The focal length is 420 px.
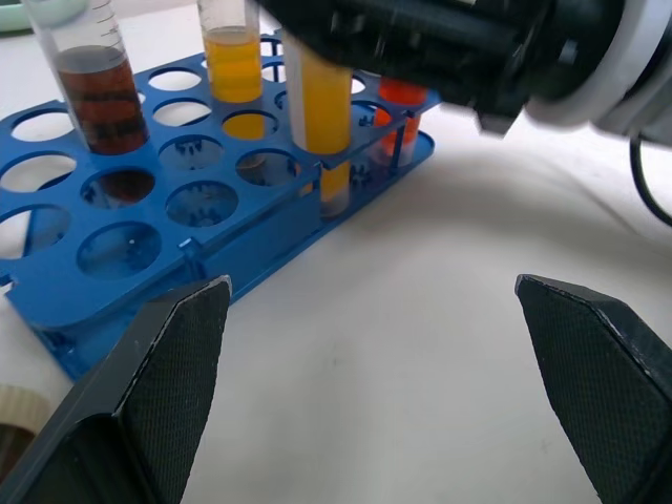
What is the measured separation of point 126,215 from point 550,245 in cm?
20.8

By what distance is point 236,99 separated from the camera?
8.63 inches

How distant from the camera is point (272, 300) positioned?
0.188m

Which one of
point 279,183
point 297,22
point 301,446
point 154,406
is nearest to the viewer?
point 154,406

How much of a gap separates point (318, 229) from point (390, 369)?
0.270 feet

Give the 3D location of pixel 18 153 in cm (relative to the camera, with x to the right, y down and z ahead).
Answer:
(-13.9, -4.4, 18.0)

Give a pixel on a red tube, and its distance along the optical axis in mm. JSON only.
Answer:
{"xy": [400, 93], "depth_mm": 229}

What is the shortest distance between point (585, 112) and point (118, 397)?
0.160 metres

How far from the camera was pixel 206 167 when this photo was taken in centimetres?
19.1

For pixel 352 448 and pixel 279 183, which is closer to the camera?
pixel 352 448

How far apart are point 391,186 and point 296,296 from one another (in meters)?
0.100

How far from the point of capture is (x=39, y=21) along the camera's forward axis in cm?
14.3

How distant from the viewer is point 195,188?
0.586 feet

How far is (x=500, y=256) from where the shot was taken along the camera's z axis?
21.6cm

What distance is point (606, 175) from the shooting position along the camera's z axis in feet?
0.892

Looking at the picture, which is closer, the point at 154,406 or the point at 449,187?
the point at 154,406

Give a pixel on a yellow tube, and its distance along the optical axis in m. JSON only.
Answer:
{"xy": [233, 68], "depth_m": 0.208}

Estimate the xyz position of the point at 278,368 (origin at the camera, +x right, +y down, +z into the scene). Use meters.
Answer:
(-0.023, 0.046, 0.165)

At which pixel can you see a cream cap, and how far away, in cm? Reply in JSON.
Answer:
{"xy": [23, 407], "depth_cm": 12.4}

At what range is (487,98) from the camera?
0.121 m
